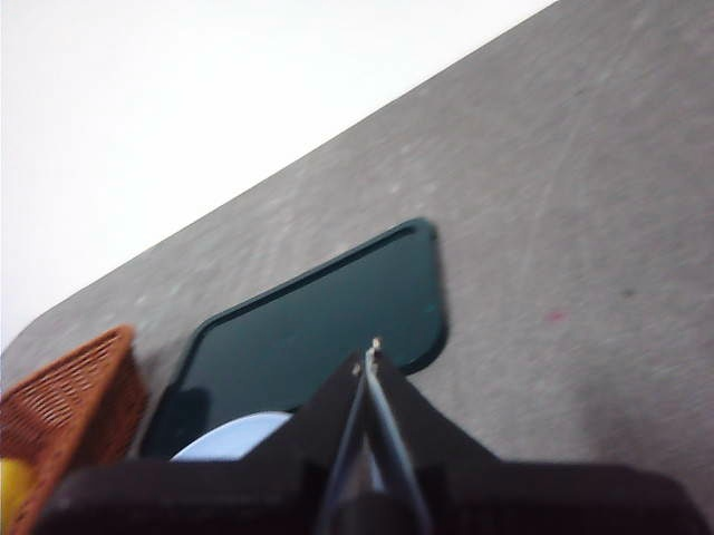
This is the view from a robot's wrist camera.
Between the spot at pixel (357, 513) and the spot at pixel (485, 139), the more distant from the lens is the spot at pixel (485, 139).
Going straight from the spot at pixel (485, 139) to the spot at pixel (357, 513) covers 44.3 centimetres.
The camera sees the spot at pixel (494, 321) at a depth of 29.9 centimetres.
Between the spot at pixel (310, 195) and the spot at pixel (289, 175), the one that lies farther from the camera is the spot at pixel (289, 175).
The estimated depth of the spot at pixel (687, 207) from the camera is 27.9 centimetres.
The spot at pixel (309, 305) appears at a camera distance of 41.4 centimetres.
